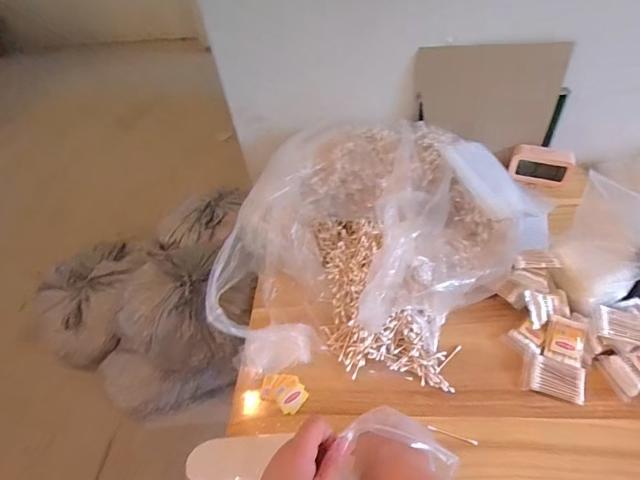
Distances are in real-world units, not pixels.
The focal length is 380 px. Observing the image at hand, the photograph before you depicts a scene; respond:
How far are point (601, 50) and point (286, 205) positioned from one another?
1.968m

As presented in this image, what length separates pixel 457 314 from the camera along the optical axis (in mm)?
656

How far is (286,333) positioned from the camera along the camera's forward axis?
25.48 inches

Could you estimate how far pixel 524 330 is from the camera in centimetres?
60.2

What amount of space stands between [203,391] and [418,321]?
78.3 centimetres

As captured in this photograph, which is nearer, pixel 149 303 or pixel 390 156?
pixel 390 156

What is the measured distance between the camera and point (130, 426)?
3.695 ft

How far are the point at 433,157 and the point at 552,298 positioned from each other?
345mm

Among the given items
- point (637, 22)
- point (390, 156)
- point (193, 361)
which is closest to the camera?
point (390, 156)

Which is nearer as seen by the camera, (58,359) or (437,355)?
(437,355)

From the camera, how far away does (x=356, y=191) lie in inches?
30.88

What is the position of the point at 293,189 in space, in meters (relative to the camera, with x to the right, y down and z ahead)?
(-0.046, -0.093, 0.707)

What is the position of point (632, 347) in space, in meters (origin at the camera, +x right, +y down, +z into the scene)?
(0.491, 0.168, 0.547)

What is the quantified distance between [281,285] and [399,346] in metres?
0.237

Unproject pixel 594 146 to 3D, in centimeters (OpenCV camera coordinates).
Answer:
(144.7, -49.3, 185.0)

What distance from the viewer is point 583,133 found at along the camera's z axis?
1.882m

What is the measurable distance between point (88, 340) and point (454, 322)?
1133mm

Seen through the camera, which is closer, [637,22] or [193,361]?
[193,361]

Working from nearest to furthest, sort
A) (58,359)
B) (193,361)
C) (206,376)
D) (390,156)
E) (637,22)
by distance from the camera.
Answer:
(390,156), (193,361), (206,376), (58,359), (637,22)

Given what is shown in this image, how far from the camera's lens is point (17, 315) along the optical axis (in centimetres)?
147.6

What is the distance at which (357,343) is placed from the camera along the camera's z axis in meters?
0.624

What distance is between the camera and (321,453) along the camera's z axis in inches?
13.95

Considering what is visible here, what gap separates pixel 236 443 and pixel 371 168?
1.820 feet
